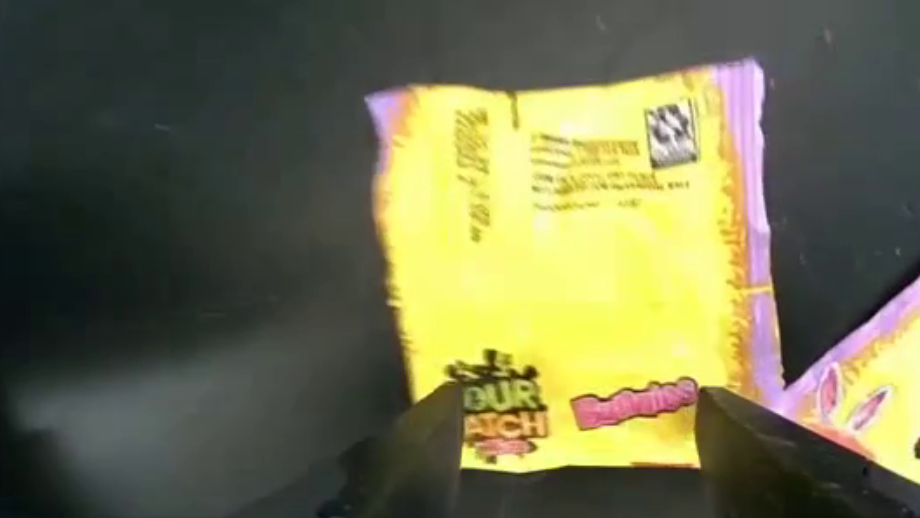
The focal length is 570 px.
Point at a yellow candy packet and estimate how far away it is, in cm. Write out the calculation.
Position in the image: (570, 218)
Edges: (390, 283), (767, 260)
Span in pixels = √((767 − 390)² + (283 − 260)²) = 378 px
Physical span ≈ 8.3 cm
Distance from the camera = focal length × physical span ÷ span in pixels = 570 × 8.3 ÷ 378 = 12.5 cm
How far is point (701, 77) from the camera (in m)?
0.12
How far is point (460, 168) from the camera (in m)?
0.12
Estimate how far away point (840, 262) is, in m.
0.12
